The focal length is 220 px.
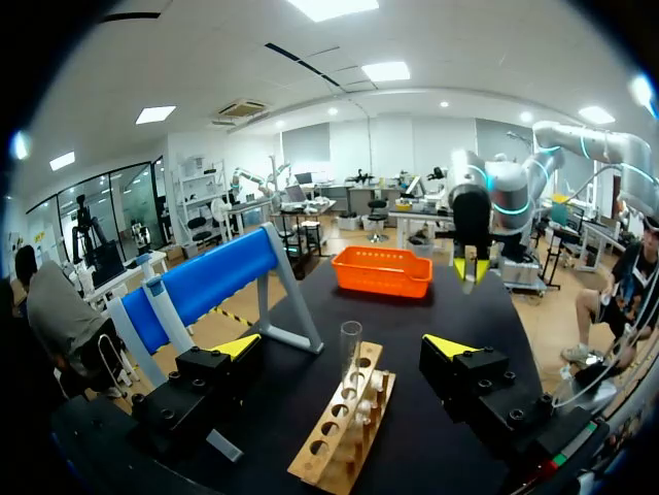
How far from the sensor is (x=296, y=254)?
2588 millimetres

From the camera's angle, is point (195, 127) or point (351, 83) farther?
point (195, 127)

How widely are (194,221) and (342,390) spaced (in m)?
3.30

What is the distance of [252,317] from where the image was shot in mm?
1769

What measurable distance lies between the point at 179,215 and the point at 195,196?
0.52 metres

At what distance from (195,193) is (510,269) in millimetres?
5438

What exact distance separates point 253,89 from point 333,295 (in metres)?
3.44

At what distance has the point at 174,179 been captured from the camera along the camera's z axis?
3.33m

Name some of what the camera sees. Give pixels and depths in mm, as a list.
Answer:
- test tube (350, 356): 213 mm

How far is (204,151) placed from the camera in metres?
3.79

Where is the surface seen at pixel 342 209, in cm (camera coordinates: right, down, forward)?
(6.3, -124.8, 558.2)

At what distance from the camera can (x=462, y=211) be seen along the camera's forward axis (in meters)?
0.33

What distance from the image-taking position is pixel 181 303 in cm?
21.2

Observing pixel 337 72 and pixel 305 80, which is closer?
pixel 337 72

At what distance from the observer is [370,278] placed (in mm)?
618

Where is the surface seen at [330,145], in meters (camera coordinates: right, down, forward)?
(-0.263, -2.974, 5.267)

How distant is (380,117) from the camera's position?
441.0 cm

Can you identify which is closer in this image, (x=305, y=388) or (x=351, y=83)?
(x=305, y=388)
